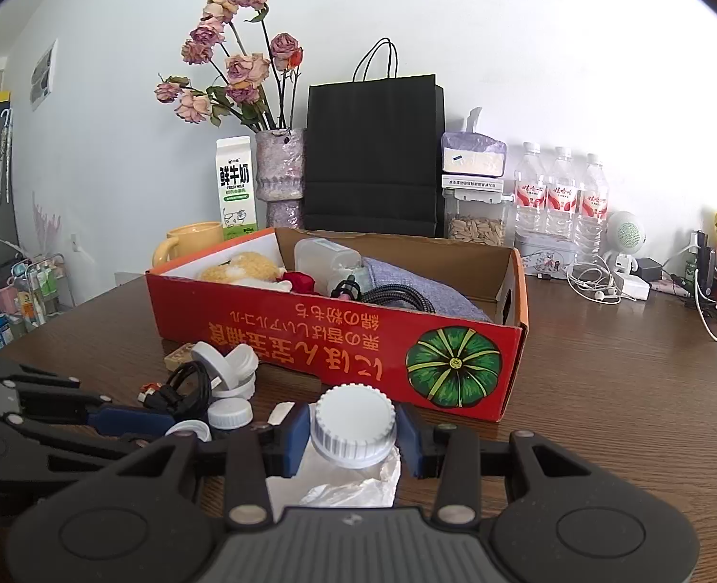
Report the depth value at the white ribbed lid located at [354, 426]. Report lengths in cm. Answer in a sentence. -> From the lens, the white ribbed lid located at [354, 426] is about 13.0 cm away.
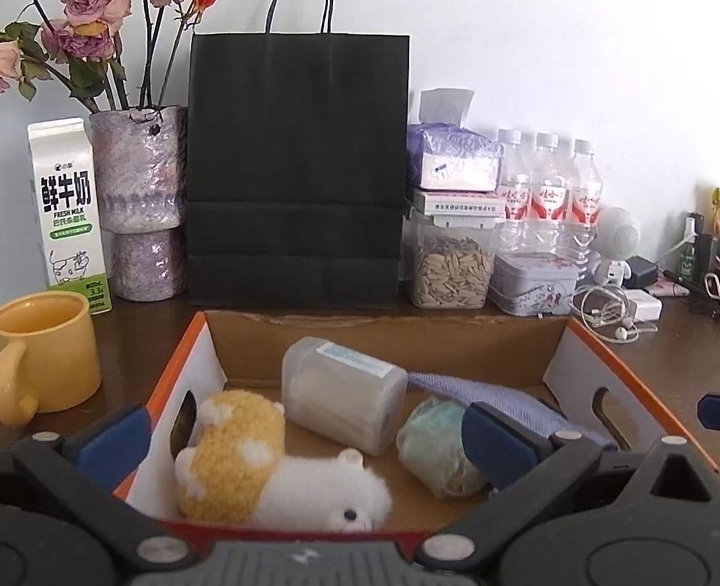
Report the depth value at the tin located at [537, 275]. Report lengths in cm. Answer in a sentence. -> From the lens, the tin located at [537, 275] is about 58.7 cm away.
